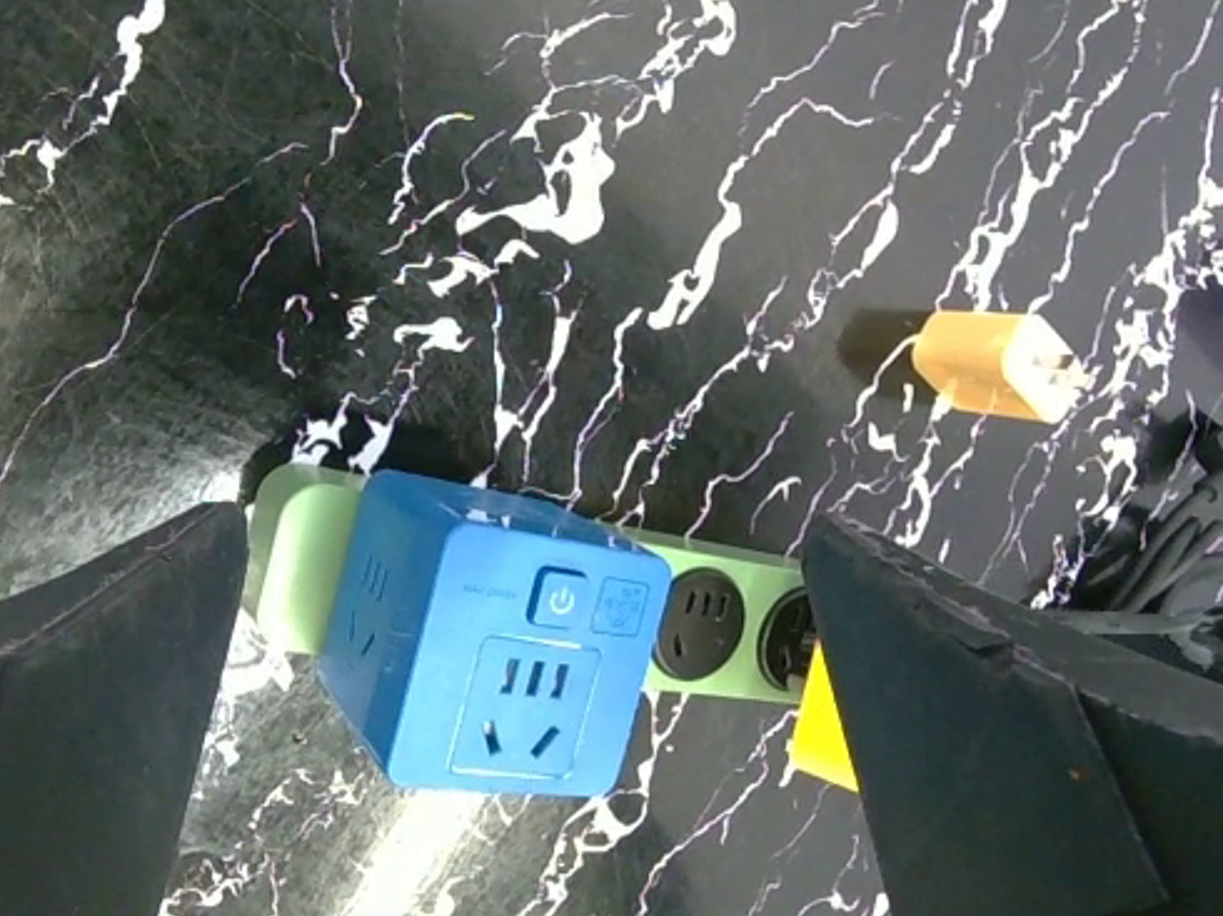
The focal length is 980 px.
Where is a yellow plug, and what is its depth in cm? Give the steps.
Position in the image: (997, 365)
Edge pixels: (915, 351), (1087, 376)
Size in the image = √((1087 − 915)² + (376 − 351)²) = 174 px
Real size ≈ 6.1 cm
Depth = focal length × real size / size in the image = 980 × 6.1 / 174 = 34.4 cm
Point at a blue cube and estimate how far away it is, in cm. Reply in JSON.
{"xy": [492, 622], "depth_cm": 20.8}
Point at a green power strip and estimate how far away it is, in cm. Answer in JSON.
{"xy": [303, 517], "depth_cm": 24.9}
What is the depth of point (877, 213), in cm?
36.1
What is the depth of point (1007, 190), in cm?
39.0
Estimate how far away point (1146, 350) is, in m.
0.443
